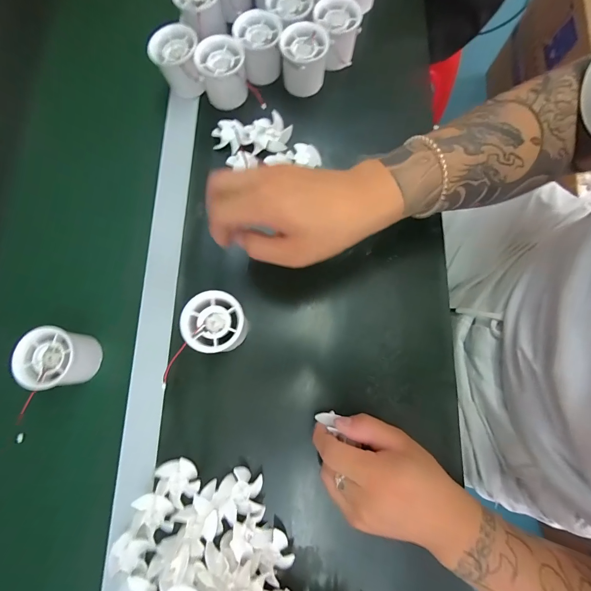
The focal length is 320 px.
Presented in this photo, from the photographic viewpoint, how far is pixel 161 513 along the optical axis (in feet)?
0.982

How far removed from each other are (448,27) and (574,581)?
3.087 ft

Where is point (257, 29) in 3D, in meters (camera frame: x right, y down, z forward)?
(-0.046, -0.317, 0.383)

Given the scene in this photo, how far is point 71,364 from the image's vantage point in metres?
0.311

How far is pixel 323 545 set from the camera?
12.19 inches

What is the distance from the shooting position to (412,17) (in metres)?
0.469

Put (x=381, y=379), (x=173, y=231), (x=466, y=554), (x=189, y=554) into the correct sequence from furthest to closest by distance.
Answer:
(x=173, y=231)
(x=381, y=379)
(x=189, y=554)
(x=466, y=554)

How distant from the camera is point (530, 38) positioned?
3.184 ft

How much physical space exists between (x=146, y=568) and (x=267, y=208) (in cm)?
33.2

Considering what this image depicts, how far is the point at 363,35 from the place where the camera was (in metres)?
0.455

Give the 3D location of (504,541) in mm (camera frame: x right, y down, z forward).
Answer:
(163, 192, 252)

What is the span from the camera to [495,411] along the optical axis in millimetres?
383

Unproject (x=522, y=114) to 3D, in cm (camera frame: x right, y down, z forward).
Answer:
(19.1, -15.2, 27.1)

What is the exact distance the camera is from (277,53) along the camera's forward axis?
38.2cm

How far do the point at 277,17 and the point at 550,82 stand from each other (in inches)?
12.04

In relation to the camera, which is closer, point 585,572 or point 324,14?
point 585,572

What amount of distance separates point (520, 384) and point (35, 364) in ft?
1.568

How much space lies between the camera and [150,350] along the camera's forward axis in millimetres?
414

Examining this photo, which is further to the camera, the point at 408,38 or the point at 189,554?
the point at 408,38

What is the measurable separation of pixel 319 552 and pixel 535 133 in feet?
1.379

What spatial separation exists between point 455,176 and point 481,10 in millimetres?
712

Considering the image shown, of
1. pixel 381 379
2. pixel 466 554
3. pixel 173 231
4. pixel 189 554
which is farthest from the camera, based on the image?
pixel 173 231

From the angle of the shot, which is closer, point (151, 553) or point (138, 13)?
point (151, 553)
